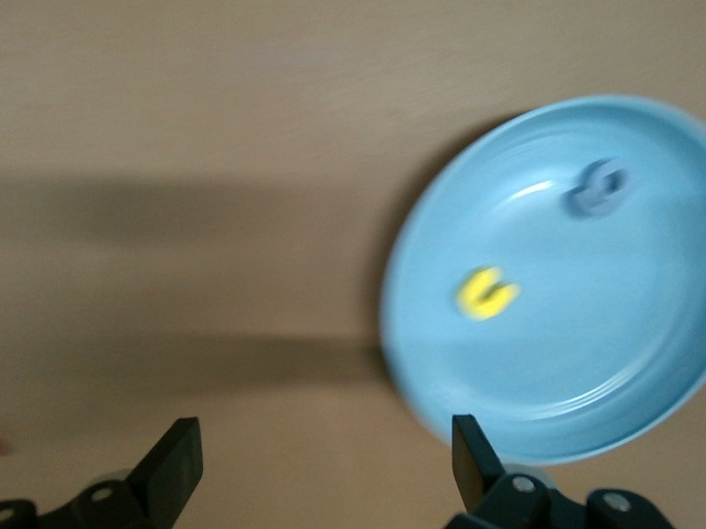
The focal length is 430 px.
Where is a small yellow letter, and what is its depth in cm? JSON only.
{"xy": [485, 294], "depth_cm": 22.9}
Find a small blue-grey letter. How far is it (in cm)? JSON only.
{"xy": [597, 187], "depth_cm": 21.8}
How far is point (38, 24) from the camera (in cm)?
18.1
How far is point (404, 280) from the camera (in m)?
0.212
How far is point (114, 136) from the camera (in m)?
0.196
